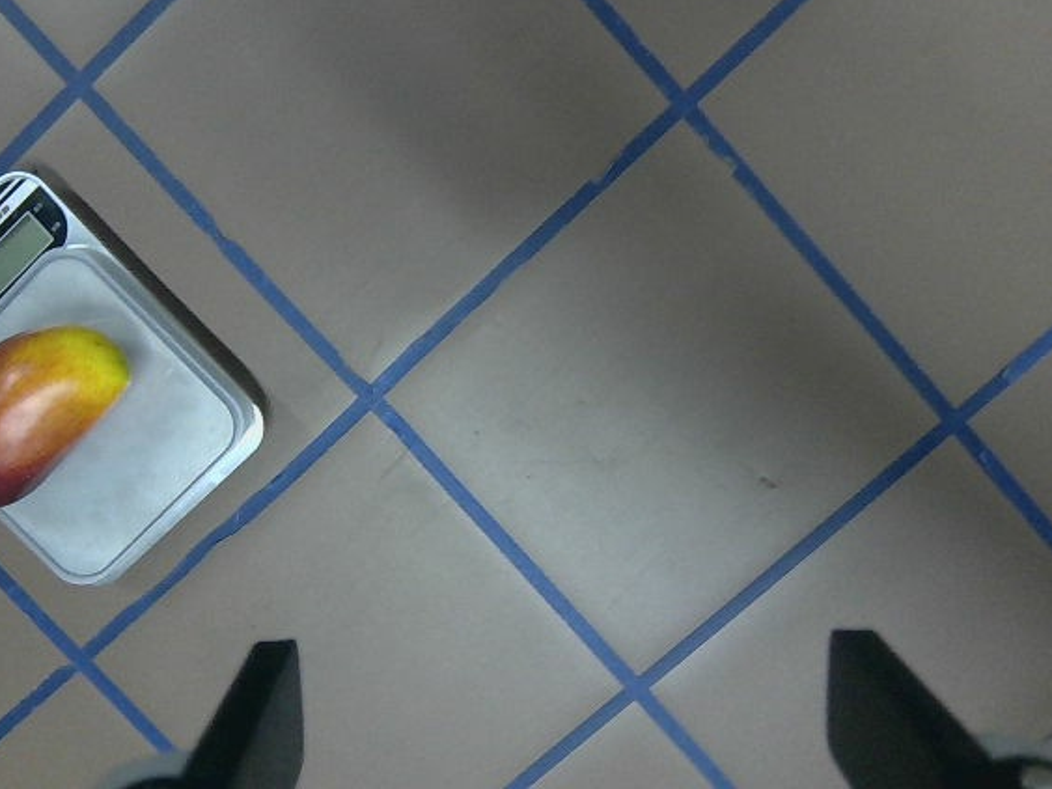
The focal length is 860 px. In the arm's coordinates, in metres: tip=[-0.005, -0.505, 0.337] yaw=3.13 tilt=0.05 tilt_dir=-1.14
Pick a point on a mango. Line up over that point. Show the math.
Mango: pixel (6, 424)
Where the gripper would land: (529, 404)
Offset right in the image ≈ -0.254 m
Offset up in the image ≈ 0.007 m (as if seen from straight overhead; perspective puts the point's pixel below the landing spot)
Image right, in the arm's axes = (cos(yaw), sin(yaw)) = (cos(3.13), sin(3.13)) = (-1.000, 0.012)
Image up, in the arm's axes = (-sin(yaw), cos(yaw)) = (-0.012, -1.000)
Move = offset right × image right + offset up × image up = -0.254 × (-1.000, 0.012) + 0.007 × (-0.012, -1.000) = (0.254, -0.010) m
Goal = tip + move = (-0.005, -0.505) + (0.254, -0.010) = (0.249, -0.515) m
Distance to move = √(0.254² + (-0.010)²) = 0.254 m
Already lined up (within 0.02 m)? 0.254 ≥ 0.02, so no
